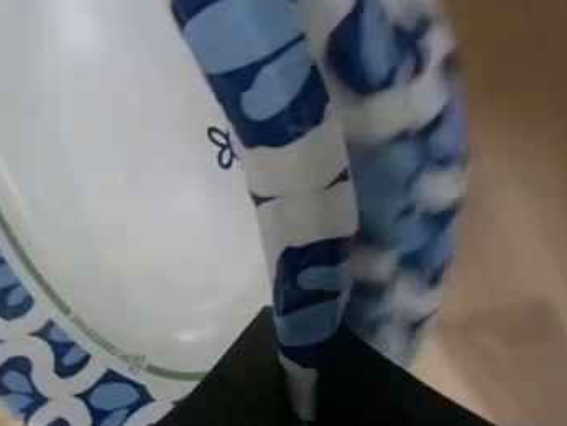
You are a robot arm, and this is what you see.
Find the depth of the surface at column 403, row 403. Use mm. Tell me briefly.
=> It's 65 mm away.
How far is it from the surface at column 84, row 374 over to the surface at column 403, row 403 in mm? Tell me briefly.
=> Just about 136 mm.
Need depth of the surface at column 84, row 374 from the camera. Use mm. Tell me briefly.
=> Around 170 mm.
which is deeper the surface at column 288, row 250 or the surface at column 467, row 94
Tell me briefly.
=> That's the surface at column 467, row 94.
What distance is the surface at column 51, row 221 from the camera at in mm? Tell me briefly.
=> Roughly 178 mm from the viewpoint.
The surface at column 482, row 166 is how far from the camera in mm? Tell me briefly.
=> That's 154 mm.
the depth at the surface at column 401, row 158 in mm? Tell me briefly.
=> 95 mm.
